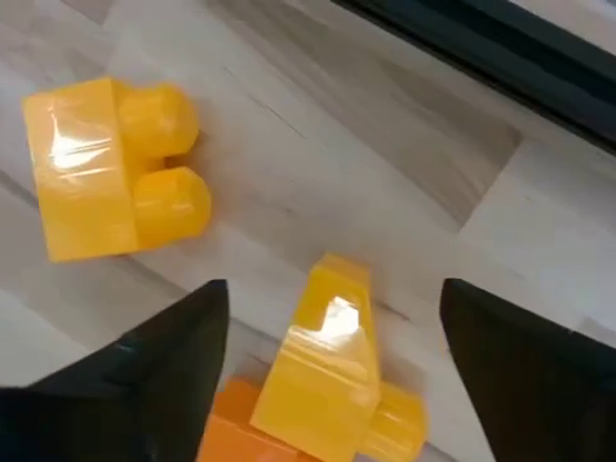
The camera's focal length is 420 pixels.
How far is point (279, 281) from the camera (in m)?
0.173
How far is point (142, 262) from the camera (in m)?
0.184
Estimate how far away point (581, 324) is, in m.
0.152
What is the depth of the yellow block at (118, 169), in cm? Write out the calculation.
Actual span ≈ 6.3 cm
Endpoints: (103, 78), (133, 251)
Span in the image = √((133 - 103)² + (251 - 78)²) = 176 px
Depth = focal length · actual span / span in the image = 420 · 6.3 / 176 = 15.0 cm
